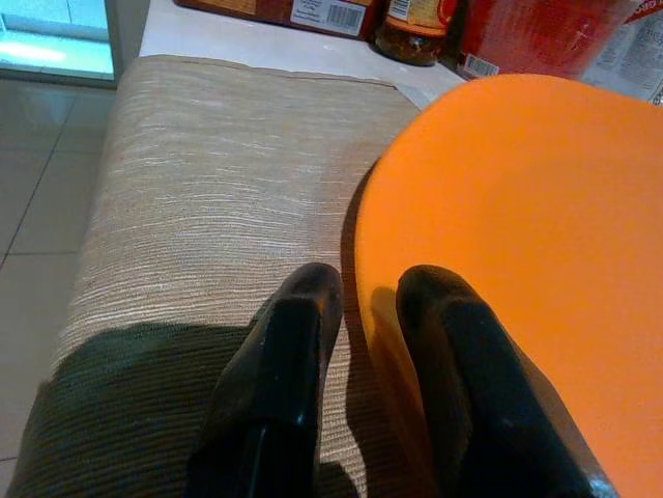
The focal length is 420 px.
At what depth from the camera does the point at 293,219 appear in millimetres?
147

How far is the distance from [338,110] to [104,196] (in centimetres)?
14.1

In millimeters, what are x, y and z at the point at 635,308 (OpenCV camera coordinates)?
(104, 20, 142)

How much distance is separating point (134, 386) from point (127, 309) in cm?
2.2

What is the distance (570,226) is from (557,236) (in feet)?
0.03

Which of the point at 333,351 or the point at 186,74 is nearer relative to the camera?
the point at 333,351

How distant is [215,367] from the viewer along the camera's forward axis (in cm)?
9.9

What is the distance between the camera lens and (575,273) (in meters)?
0.15

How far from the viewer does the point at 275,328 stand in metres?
0.07

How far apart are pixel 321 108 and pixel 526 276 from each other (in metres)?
0.15

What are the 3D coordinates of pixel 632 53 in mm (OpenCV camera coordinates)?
(289, -191, 398)

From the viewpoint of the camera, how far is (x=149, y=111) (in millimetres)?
189

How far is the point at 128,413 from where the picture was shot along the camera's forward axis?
0.287 ft

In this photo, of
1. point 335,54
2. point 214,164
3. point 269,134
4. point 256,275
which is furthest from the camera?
point 335,54

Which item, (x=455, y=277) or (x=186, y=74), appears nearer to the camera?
(x=455, y=277)

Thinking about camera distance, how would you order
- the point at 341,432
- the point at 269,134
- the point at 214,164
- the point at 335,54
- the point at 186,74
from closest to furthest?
the point at 341,432, the point at 214,164, the point at 269,134, the point at 186,74, the point at 335,54

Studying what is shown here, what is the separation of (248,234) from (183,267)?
0.080ft

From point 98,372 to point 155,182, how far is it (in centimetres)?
7.6

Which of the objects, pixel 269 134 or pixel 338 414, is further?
pixel 269 134

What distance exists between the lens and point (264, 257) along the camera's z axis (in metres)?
0.13

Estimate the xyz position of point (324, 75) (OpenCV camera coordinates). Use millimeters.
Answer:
(-7, -118, 279)

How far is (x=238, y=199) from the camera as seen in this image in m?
0.15

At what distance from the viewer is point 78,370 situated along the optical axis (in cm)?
9.3
